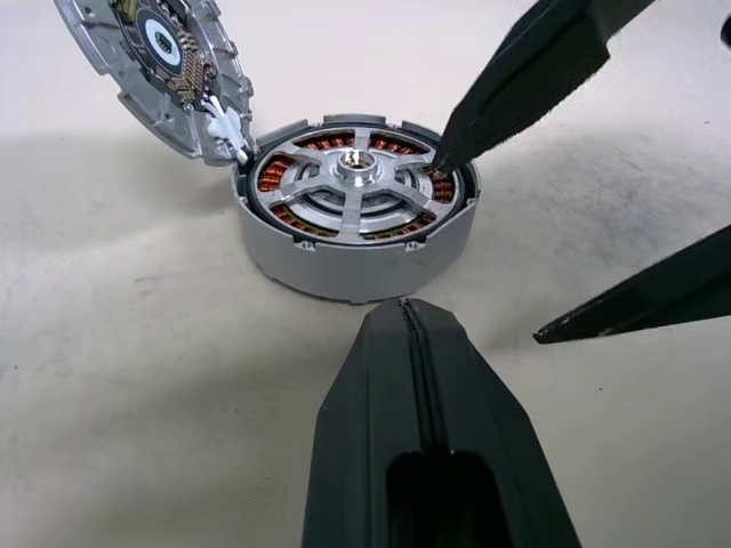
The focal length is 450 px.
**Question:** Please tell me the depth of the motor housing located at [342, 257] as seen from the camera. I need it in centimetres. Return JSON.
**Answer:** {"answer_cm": 14.5}

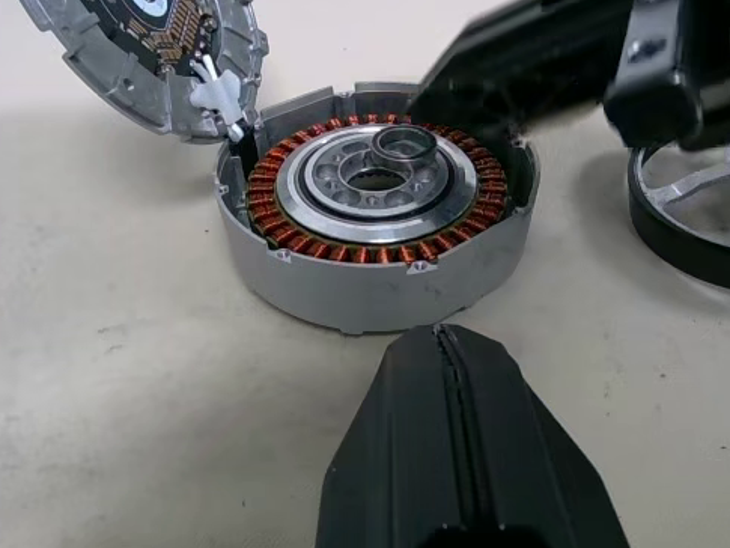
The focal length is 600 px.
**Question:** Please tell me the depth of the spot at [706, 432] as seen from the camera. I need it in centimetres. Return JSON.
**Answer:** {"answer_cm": 13.5}

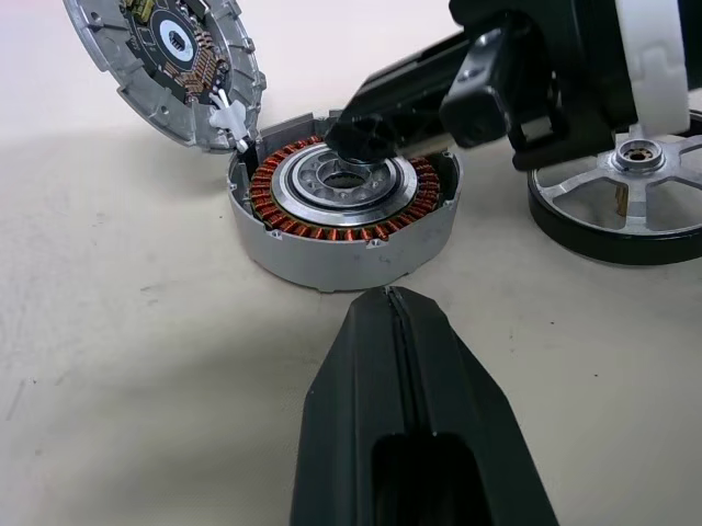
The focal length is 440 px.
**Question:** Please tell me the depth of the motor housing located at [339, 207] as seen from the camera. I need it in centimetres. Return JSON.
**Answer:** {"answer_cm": 16.1}

